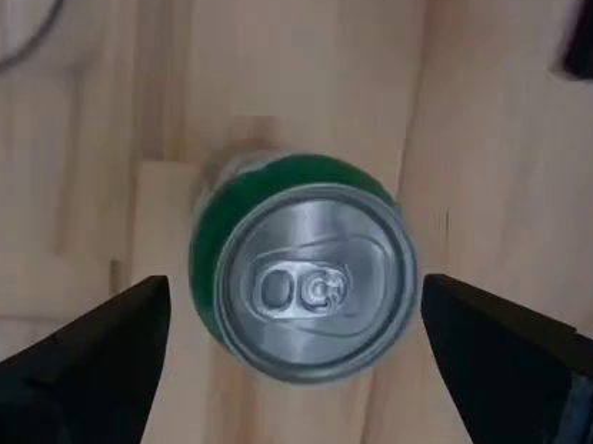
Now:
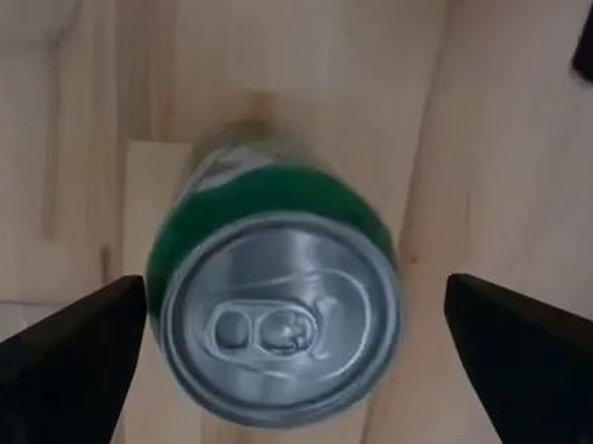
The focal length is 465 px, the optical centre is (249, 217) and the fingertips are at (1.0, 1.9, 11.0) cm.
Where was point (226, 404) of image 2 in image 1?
[273, 361]
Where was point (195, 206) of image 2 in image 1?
[242, 183]
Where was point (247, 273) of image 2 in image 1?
[289, 236]
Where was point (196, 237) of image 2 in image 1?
[248, 206]
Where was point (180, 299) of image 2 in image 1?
[230, 263]
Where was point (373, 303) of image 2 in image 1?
[393, 264]
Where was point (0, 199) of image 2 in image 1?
[15, 214]
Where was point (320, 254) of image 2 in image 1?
[349, 221]
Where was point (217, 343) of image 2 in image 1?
[263, 302]
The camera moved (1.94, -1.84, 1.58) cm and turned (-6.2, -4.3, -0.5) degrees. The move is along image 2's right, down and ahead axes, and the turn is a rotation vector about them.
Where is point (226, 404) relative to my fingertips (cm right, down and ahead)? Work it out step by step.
Same point in image 1: (273, 361)
Lens distortion: small
With the camera's turn undone = (273, 361) rotated by (6.2, 4.3, 0.5) degrees = (306, 309)
Parallax in y = 309 − 404 = -95 px
Pixels from centre = 309 − 217 = 92 px
Depth = (focal length × move down − pixels from centre × move ahead) ÷ parallax = (465 × (-1.84) − 92 × 1.58) ÷ (-95) = (-855.6 − 145.36) ÷ (-95) = -1000.96 ÷ (-95) = 10.5 cm
Right of the camera = (x − centre x) × depth ÷ focal length = (226 − 249) × 10.5 ÷ 465 = -0.5 cm
Down from the camera = (y − centre y) × depth ÷ focal length = (404 − 217) × 10.5 ÷ 465 = 4.2 cm
From the fingertips = (right, down, depth) − fingertips = (-0.5, 4.2, 10.5) − (1.0, 1.9, 11.0) = (-1.5, 2.3, -0.5) cm
Is that point where the fingertips would close? no
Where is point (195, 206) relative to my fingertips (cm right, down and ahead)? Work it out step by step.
Same point in image 1: (242, 183)
Lens distortion: small
With the camera's turn undone = (242, 183) rotated by (6.2, 4.3, 0.5) degrees = (278, 132)
Parallax in x = 278 − 195 = 83 px
Pixels from centre = 278 − 249 = 29 px
Depth = (focal length × move right − pixels from centre × move ahead) ÷ parallax = (465 × 1.94 − 29 × 1.58) ÷ 83 = (902.1 − 45.82) ÷ 83 = 856.28 ÷ 83 = 10.3 cm
Right of the camera = (x − centre x) × depth ÷ focal length = (195 − 249) × 10.3 ÷ 465 = -1.2 cm
Down from the camera = (y − centre y) × depth ÷ focal length = (206 − 217) × 10.3 ÷ 465 = -0.2 cm
From the fingertips = (right, down, depth) − fingertips = (-1.2, -0.2, 10.3) − (1.0, 1.9, 11.0) = (-2.2, -2.1, -0.7) cm
Is that point where the fingertips would close? no
